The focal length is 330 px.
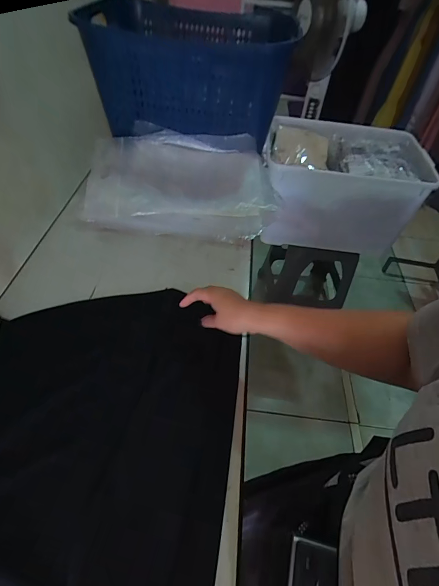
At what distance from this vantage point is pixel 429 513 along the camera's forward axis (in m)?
0.188

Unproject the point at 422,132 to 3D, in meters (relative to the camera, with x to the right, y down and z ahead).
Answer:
(1.283, -1.016, 2.054)

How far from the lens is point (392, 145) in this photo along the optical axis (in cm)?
117.8

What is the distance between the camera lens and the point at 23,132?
1.076 metres

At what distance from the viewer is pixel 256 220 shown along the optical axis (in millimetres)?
757

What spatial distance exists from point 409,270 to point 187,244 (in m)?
1.515

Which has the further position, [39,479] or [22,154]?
[22,154]

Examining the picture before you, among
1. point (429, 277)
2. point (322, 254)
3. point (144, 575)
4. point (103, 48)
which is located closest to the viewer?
point (144, 575)

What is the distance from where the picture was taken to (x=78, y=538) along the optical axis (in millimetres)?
414

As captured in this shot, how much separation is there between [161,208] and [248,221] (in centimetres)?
19.8

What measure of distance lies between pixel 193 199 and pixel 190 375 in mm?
440

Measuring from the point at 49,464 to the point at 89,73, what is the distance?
0.826m

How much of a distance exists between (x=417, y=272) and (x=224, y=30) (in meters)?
1.507

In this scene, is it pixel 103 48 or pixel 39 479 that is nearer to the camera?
pixel 39 479

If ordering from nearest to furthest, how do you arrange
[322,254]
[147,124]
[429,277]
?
[147,124] < [322,254] < [429,277]

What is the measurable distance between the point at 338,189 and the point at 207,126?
414mm

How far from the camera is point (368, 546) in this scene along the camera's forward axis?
0.746 feet

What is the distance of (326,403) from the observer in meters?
1.373

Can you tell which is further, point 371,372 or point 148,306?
point 148,306

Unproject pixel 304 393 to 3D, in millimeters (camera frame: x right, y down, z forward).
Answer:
(357, 420, 1392)

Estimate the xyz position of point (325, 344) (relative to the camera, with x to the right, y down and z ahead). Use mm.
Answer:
(138, 66, 429)

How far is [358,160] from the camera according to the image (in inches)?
40.25

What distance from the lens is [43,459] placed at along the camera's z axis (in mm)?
438
